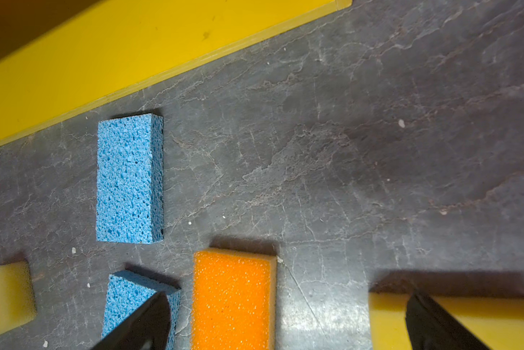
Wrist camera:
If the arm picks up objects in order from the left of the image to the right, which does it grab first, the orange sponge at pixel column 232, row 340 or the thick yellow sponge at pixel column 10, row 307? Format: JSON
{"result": "the thick yellow sponge"}
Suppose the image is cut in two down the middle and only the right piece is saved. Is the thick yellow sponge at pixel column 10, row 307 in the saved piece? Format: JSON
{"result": "no"}
